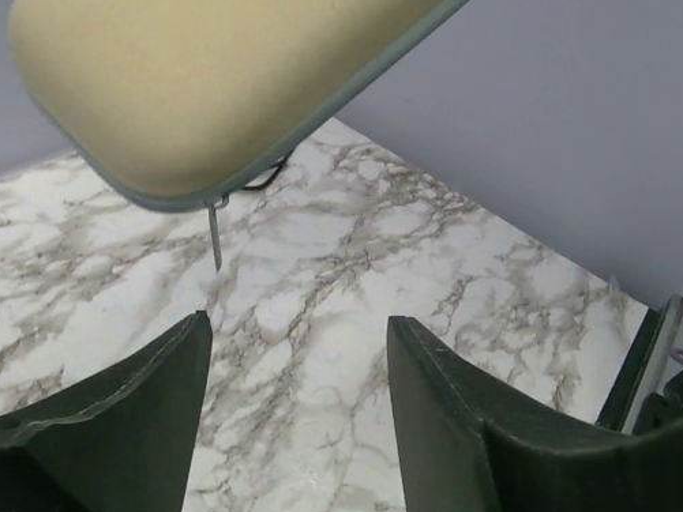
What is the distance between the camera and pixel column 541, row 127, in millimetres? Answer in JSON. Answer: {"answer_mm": 755}
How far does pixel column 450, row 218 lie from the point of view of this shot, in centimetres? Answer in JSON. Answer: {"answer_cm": 78.5}
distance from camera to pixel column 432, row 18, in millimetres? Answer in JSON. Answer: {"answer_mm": 139}
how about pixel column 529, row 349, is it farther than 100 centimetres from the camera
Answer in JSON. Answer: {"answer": false}
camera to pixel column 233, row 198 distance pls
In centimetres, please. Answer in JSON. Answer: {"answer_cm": 71.2}
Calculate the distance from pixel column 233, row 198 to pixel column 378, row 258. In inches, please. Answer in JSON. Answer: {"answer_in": 8.2}
